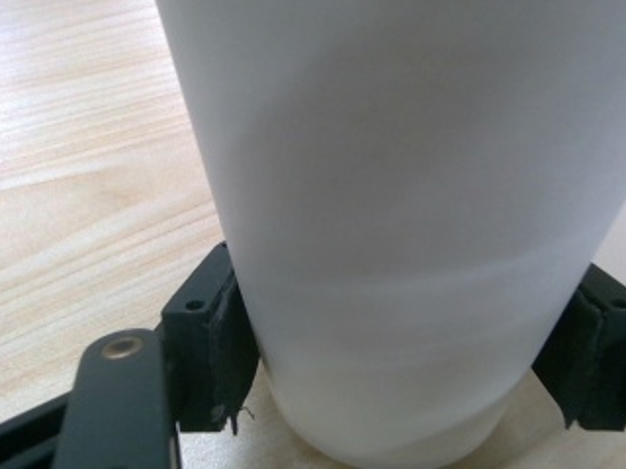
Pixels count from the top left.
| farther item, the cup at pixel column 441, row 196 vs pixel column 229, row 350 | pixel column 229, row 350 |
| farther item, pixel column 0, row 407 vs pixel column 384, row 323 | pixel column 0, row 407 |
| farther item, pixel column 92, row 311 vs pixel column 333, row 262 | pixel column 92, row 311 |
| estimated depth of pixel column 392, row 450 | 8.0 centimeters |
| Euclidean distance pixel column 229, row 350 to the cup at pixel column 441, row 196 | 5.0 centimeters |
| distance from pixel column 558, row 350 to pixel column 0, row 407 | 13.1 centimeters |
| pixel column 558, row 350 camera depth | 7.5 centimeters |
